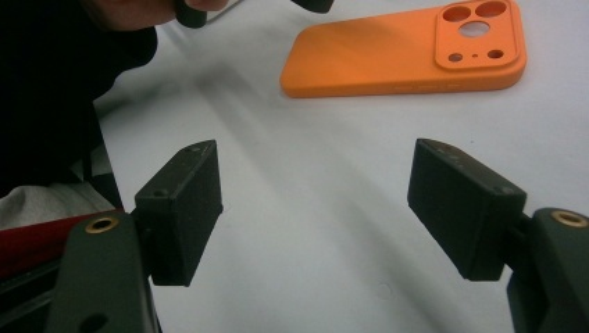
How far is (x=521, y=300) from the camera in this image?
2.62 inches

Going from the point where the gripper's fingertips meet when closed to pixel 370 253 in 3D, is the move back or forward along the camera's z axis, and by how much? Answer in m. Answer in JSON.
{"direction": "forward", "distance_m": 0.032}

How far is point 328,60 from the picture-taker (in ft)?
0.721

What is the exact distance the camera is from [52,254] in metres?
0.209

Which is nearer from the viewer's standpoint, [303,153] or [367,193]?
[367,193]

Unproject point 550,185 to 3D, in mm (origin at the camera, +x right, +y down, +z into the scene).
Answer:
(115, 9, 134)

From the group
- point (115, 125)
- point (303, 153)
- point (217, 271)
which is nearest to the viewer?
point (217, 271)

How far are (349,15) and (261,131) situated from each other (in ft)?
0.447

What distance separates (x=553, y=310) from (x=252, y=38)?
0.985 ft

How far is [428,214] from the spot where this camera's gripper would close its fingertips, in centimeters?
3.9

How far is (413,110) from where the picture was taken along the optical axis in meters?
0.183

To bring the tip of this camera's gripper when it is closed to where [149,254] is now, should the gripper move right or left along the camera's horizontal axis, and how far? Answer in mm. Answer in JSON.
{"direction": "left", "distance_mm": 43}

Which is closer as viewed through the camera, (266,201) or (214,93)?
(266,201)

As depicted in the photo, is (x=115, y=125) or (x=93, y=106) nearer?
(x=115, y=125)

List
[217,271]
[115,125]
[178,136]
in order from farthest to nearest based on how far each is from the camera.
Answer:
[115,125], [178,136], [217,271]

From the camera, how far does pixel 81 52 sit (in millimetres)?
246

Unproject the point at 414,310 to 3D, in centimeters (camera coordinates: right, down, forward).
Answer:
(5.0, 6.0, 12.4)

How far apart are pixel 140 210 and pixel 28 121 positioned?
0.273 m

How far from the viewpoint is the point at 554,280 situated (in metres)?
0.054

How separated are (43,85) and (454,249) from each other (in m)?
0.315

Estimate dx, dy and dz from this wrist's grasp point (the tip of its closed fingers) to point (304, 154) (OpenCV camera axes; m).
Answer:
(-0.002, -0.014, 0.079)

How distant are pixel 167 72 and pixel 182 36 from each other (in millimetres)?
66

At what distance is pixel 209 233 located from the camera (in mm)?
92

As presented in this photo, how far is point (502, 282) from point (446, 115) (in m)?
0.093

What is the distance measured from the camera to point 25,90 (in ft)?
0.799

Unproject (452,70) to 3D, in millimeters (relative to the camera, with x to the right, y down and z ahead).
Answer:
(92, -56, 174)

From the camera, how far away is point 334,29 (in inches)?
9.40
